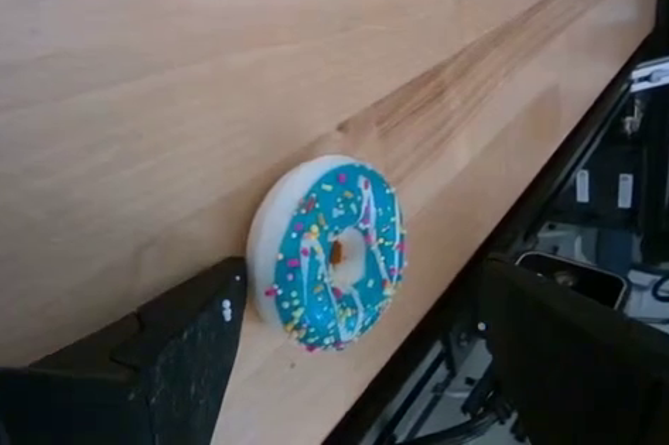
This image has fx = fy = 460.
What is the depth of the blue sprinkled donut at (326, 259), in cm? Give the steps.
Actual size: about 4.3 cm
Edge pixels: (276, 325), (378, 172)
Size in the image = sqrt((378 - 276)^2 + (325 - 172)^2) = 184 px
Depth = focal length * actual size / size in the image = 460 * 4.3 / 184 = 10.8 cm
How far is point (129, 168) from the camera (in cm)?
8.1
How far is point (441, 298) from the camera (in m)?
0.186
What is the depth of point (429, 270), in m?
0.175
